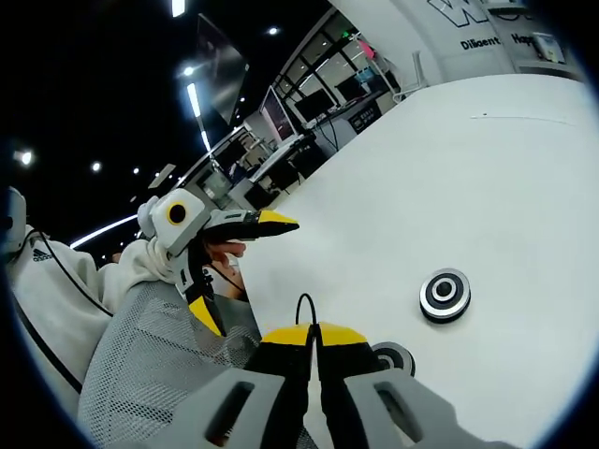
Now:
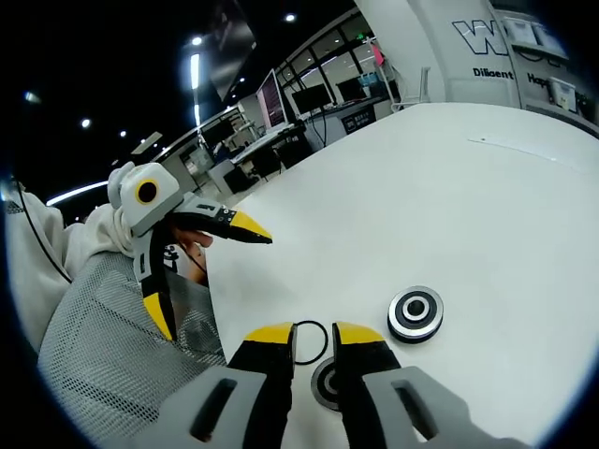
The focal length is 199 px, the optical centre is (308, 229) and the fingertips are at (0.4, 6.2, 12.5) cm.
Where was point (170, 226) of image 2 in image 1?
[203, 244]
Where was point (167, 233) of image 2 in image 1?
[201, 252]
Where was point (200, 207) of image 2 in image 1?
[228, 217]
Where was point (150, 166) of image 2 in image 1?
[174, 192]
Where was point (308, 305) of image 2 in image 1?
[345, 301]
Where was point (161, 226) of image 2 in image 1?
[195, 245]
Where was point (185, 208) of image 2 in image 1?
[214, 222]
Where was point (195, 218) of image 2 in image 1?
[225, 227]
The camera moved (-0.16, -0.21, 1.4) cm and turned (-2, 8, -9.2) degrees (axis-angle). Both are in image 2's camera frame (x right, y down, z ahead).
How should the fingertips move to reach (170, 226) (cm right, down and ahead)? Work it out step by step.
In image 1: (203, 244)
Lens distortion: too large to triangulate
Depth ≈ 21.0 cm
Right of the camera ≈ -17.7 cm
Down from the camera ≈ -0.4 cm
From the fingertips = (right, down, depth) - fingertips = (-17.7, -0.4, 21.0) - (0.4, 6.2, 12.5) = (-18.1, -6.6, 8.5) cm
Is that point where the fingertips would close? no
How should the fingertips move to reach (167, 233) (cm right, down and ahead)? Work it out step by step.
In image 1: (201, 252)
Lens distortion: too large to triangulate
Depth ≈ 20.9 cm
Right of the camera ≈ -18.3 cm
Down from the camera ≈ 0.5 cm
From the fingertips = (right, down, depth) - fingertips = (-18.3, 0.5, 20.9) - (0.4, 6.2, 12.5) = (-18.7, -5.7, 8.4) cm
Is that point where the fingertips would close? no
